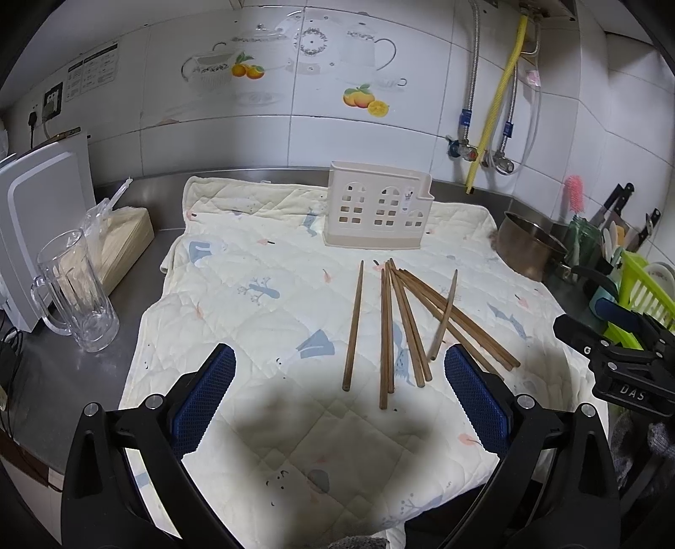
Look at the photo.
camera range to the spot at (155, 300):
30.6 cm
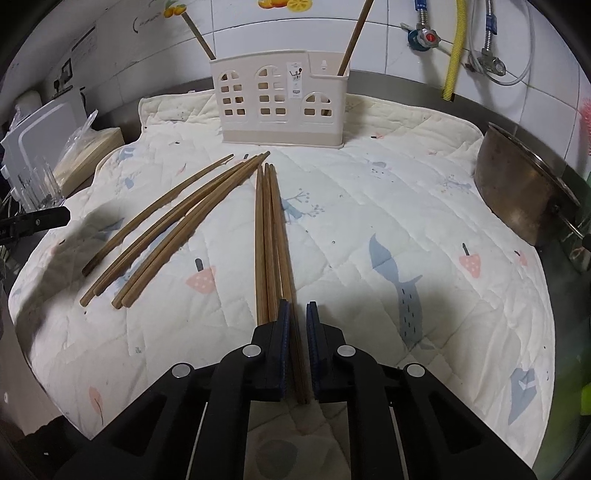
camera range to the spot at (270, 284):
14.4 cm
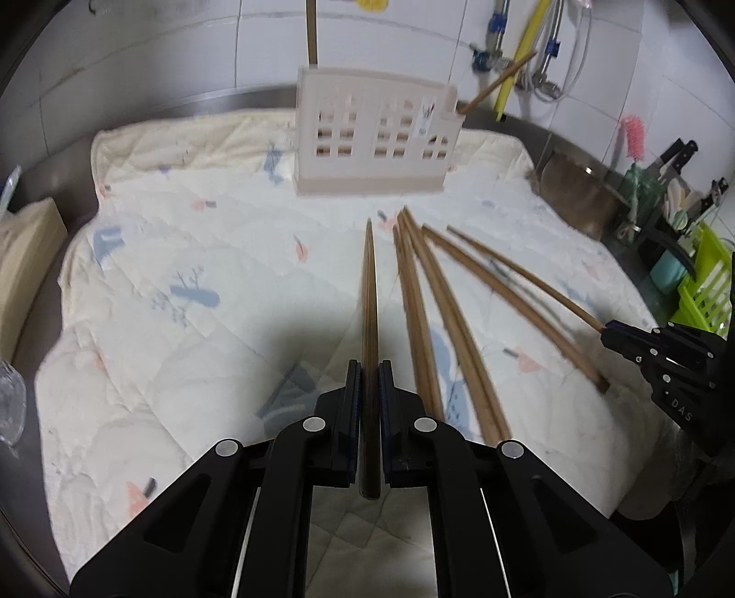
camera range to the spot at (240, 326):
17.3 cm
